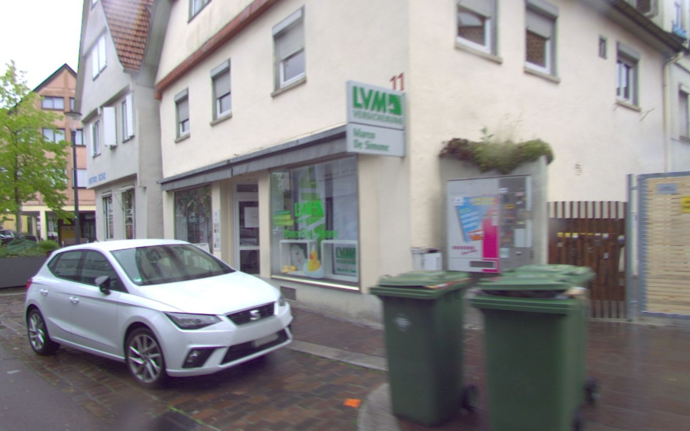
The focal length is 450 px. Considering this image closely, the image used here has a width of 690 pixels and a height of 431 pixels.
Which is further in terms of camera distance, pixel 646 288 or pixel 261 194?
pixel 261 194

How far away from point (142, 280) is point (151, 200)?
35.7ft

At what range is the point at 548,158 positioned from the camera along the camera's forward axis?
5927 mm

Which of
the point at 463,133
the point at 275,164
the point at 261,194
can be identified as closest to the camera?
the point at 463,133

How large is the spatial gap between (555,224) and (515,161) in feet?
3.17

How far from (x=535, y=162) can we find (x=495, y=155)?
48 centimetres

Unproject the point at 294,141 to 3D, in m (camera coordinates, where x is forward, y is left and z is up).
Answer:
(7.77, 0.87, 1.24)

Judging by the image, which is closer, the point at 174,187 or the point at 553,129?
the point at 553,129

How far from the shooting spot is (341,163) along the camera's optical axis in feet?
26.3

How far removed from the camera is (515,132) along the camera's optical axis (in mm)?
7624

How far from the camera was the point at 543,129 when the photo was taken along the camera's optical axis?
324 inches

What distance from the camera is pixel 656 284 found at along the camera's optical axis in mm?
5817

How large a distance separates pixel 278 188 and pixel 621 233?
5899 millimetres

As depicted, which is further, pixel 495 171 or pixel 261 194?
pixel 261 194

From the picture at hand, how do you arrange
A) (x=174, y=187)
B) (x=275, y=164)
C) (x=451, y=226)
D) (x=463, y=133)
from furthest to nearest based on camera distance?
(x=174, y=187) → (x=275, y=164) → (x=463, y=133) → (x=451, y=226)

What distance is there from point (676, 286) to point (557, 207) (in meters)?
1.64

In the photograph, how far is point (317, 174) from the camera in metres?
8.59

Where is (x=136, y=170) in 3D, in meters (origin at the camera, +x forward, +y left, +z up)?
(14.65, 6.92, 1.45)

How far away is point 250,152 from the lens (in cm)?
961

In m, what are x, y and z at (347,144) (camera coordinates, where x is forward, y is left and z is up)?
(6.84, -0.03, 1.04)

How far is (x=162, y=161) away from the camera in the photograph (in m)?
14.8

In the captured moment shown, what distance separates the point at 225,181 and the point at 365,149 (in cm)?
530

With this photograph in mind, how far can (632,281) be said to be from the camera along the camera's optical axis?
233 inches
